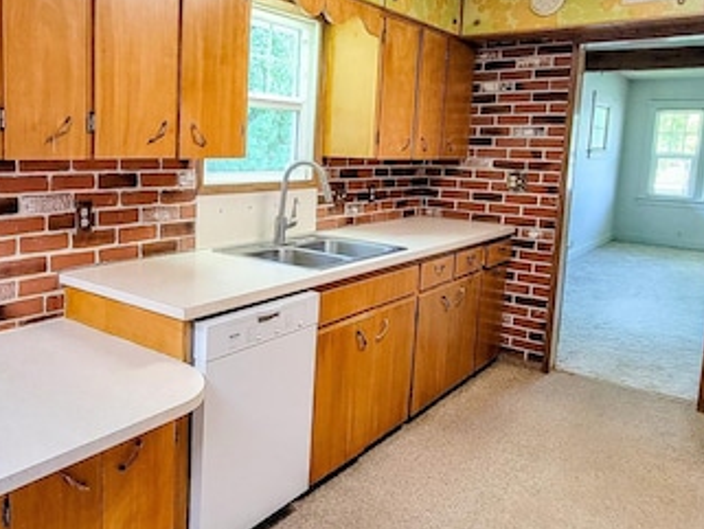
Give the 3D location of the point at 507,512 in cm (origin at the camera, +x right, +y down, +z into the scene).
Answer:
(56, 95, 261)

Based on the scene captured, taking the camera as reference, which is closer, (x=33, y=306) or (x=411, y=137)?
(x=33, y=306)

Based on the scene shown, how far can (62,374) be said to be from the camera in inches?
60.6

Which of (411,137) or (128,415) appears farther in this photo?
(411,137)

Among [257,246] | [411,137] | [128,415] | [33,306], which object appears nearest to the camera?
[128,415]

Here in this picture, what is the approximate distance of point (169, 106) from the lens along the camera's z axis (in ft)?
6.45

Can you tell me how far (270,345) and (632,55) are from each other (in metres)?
5.10

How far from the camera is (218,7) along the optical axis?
210 centimetres

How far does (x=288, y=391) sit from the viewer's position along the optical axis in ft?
7.19

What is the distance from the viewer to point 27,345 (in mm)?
1696

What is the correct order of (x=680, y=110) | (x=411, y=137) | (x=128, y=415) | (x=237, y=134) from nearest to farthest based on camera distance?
(x=128, y=415)
(x=237, y=134)
(x=411, y=137)
(x=680, y=110)

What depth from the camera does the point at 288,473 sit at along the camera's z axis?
2.29 meters

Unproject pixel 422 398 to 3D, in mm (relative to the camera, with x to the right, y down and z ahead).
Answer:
(316, 673, 3299)

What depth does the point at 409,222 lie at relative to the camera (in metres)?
4.02

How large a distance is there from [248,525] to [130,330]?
82 centimetres

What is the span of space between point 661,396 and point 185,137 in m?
3.30

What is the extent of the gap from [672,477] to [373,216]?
191 centimetres

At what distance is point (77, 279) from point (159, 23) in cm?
92

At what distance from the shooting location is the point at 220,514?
1994 millimetres

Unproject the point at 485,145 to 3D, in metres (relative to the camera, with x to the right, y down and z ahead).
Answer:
(0.85, -0.82, 4.23)

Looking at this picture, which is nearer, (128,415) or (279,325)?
(128,415)

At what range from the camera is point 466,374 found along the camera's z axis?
3826 millimetres

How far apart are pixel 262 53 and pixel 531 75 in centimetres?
197
